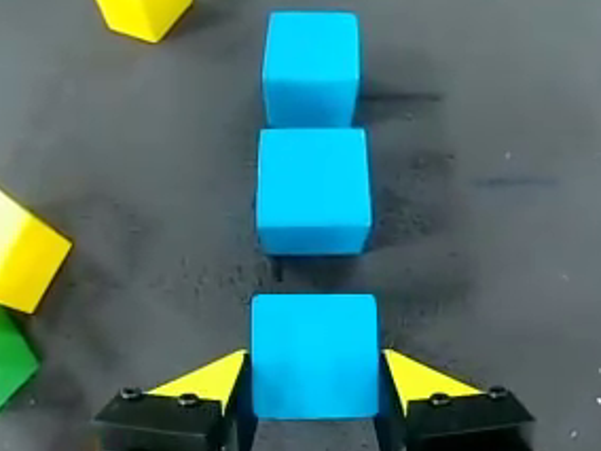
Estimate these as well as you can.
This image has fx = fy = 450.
**A caption banner slides in from one edge of the photo. From which edge, top or bottom, must it come to cover the blue cube seen at column 314, row 341 before the yellow cube seen at column 1, row 246?**
Bottom

**If I'm looking into the lens and want the yellow cube seen at column 1, row 246 moved next to the blue cube seen at column 314, row 341, do I move it to my right or left?**
Left

**Going straight to the yellow cube seen at column 1, row 246 from the blue cube seen at column 314, row 341, does the wrist move toward the image's left or right side?**
Left

